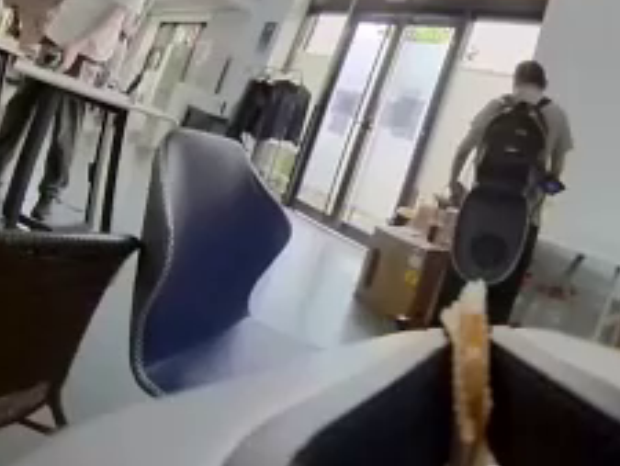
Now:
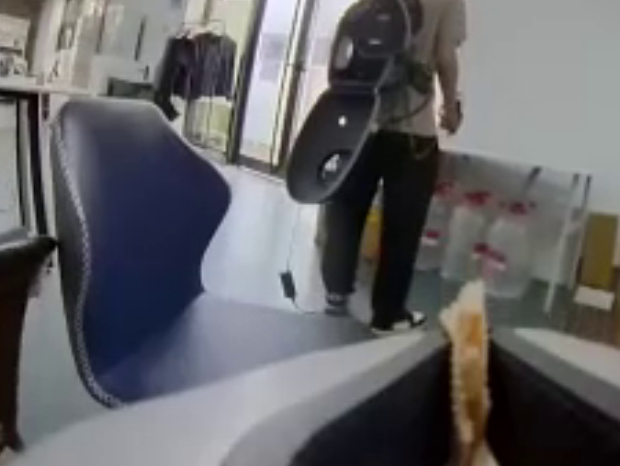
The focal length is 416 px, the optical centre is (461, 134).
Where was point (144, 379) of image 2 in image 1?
[185, 375]
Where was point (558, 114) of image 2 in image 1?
[609, 204]
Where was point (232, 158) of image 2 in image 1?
[289, 201]
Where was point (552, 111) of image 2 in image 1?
[604, 200]
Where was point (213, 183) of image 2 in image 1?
[278, 221]
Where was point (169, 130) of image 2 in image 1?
[249, 168]
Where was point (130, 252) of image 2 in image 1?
[198, 266]
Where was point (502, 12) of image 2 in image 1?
[565, 98]
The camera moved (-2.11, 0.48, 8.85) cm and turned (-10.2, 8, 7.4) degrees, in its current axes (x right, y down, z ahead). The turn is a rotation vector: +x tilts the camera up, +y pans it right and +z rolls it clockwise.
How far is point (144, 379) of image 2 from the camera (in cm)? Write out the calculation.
Match in image 1: (185, 375)
Lens distortion: too large to triangulate
Depth by eye ≈ 46.7 cm
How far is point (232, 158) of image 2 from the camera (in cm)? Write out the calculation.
Match in image 1: (289, 201)
Lens distortion: too large to triangulate
Depth by eye ≈ 411.1 cm
